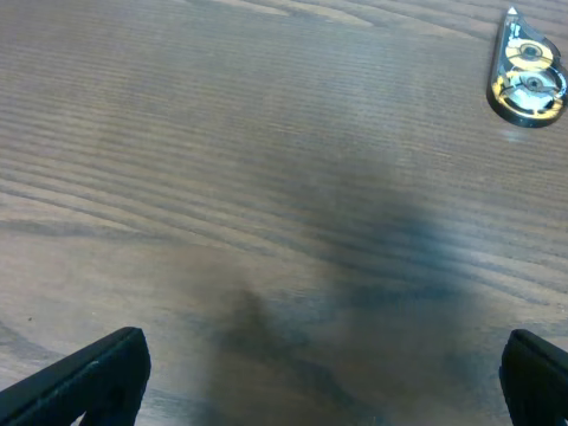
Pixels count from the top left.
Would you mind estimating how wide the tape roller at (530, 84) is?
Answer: About 5.6 centimeters across.
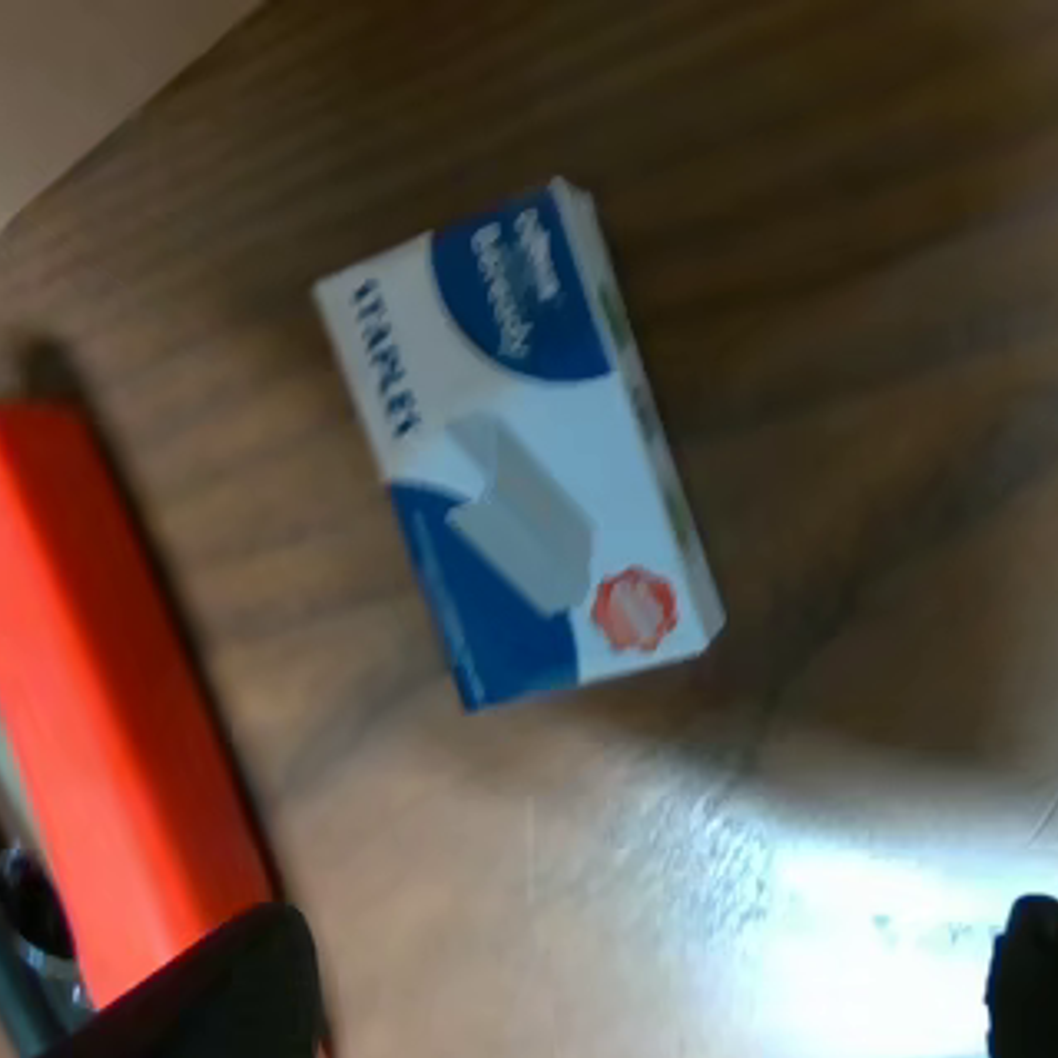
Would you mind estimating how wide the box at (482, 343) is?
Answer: About 3.0 centimeters across.
